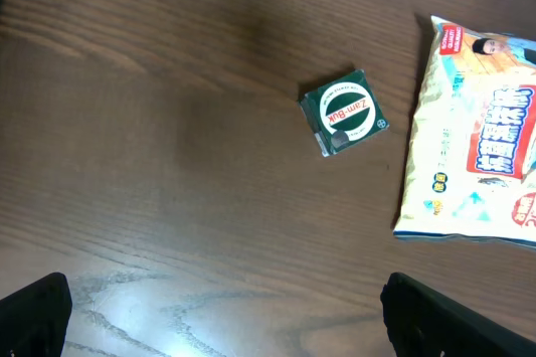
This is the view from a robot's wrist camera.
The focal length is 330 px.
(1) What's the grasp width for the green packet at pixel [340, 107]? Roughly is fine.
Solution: 65 mm, roughly.
